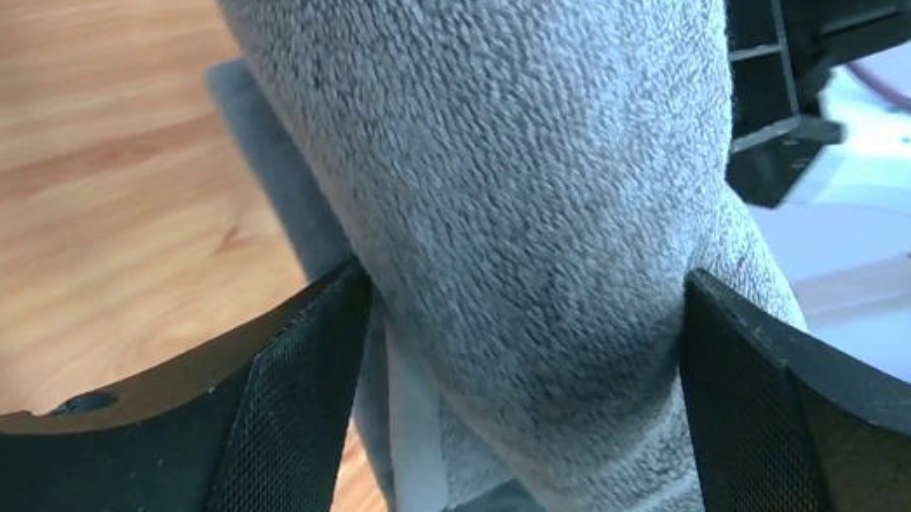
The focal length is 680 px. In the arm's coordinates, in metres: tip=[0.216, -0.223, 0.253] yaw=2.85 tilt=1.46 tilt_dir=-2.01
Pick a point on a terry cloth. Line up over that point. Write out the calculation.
Terry cloth: pixel (495, 117)
Where the gripper would land: (518, 284)
Error right in the picture ≈ -0.049 m
Error up in the picture ≈ 0.002 m
Picture right, in the arm's axes = (cos(yaw), sin(yaw)) = (cos(2.85), sin(2.85)) = (-0.958, 0.287)
Picture up, in the arm's axes = (-sin(yaw), cos(yaw)) = (-0.287, -0.958)
Move = error right × picture right + error up × picture up = -0.049 × (-0.958, 0.287) + 0.002 × (-0.287, -0.958) = (0.046, -0.016) m
Target = tip + move = (0.216, -0.223) + (0.046, -0.016) = (0.262, -0.239) m
Distance to move = √(0.046² + (-0.016)²) = 0.049 m
Lined up before moving (within 0.02 m)? 0.049 ≥ 0.02, so no
